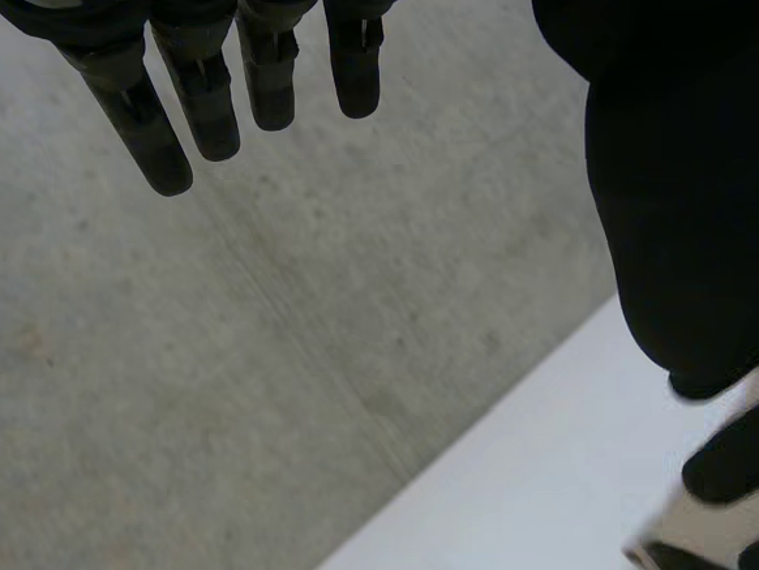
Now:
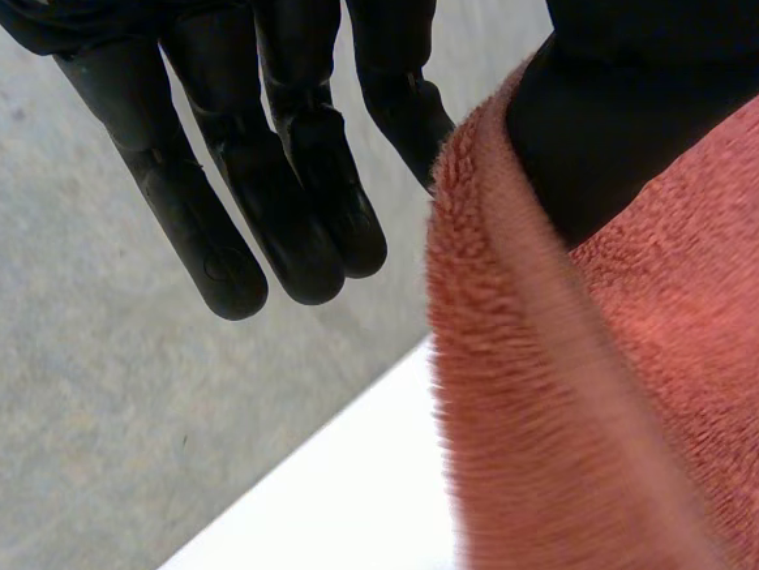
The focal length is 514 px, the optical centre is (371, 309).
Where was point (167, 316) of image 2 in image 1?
[212, 407]
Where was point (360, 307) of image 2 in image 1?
[406, 391]
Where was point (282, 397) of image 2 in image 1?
[327, 488]
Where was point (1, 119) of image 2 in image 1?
[68, 230]
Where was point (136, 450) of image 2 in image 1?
[179, 546]
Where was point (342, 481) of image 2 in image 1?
out of view
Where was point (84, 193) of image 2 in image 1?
[136, 292]
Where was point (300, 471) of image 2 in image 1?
out of view
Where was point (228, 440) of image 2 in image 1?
[272, 535]
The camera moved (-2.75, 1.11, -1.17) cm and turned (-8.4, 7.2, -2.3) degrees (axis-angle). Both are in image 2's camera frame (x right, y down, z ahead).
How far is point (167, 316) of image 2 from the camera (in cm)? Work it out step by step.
Same point in image 1: (212, 407)
Lens distortion: small
Without the rotation = (212, 407) rotated by (8.4, -7.2, 2.3) degrees = (139, 325)
Parallax in x = 139 - 167 = -28 px
Pixels from centre = 139 - 371 = -232 px
Depth = (focal length · move right - pixels from centre · move ahead) / parallax = (514 · (-2.75) - (-232) · (-1.17)) / (-28) = (-1413.5 - 271.44) / (-28) = -1684.94 / (-28) = 60.2 cm
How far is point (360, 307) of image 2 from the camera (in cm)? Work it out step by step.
Same point in image 1: (406, 391)
Lens distortion: small
Without the rotation = (406, 391) rotated by (8.4, -7.2, 2.3) degrees = (339, 315)
Parallax in x = 339 - 360 = -21 px
Pixels from centre = 339 - 371 = -32 px
Depth = (focal length · move right - pixels from centre · move ahead) / parallax = (514 · (-2.75) - (-32) · (-1.17)) / (-21) = (-1413.5 - 37.44) / (-21) = -1450.94 / (-21) = 69.1 cm
